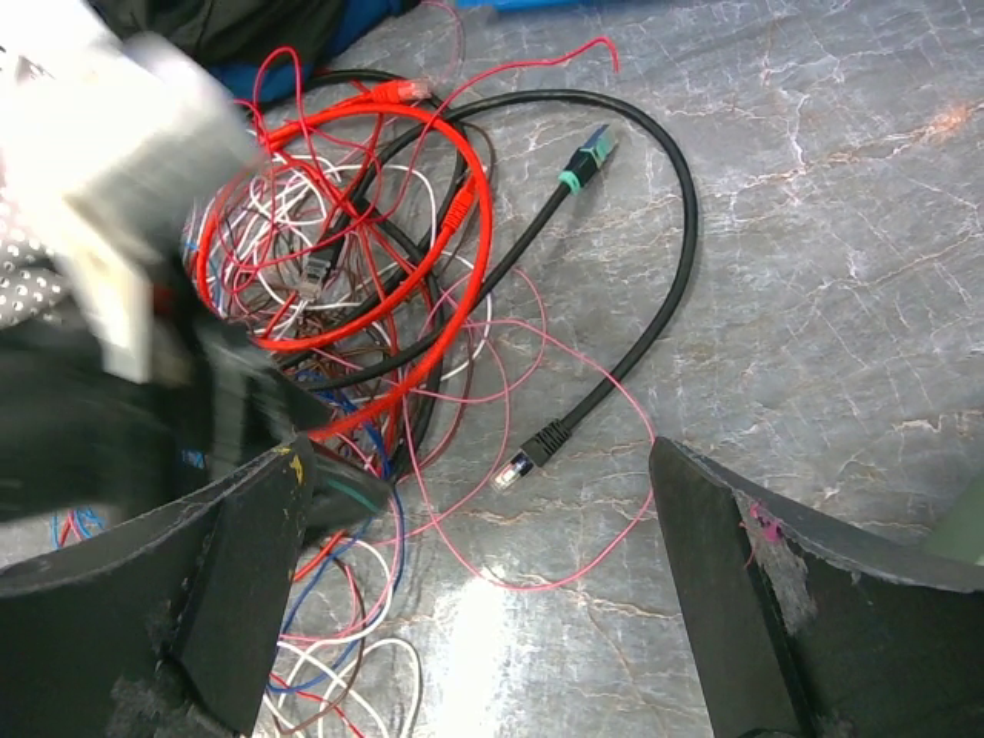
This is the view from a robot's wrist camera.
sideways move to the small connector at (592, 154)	Right by 57 mm.
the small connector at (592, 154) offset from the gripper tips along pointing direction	204 mm.
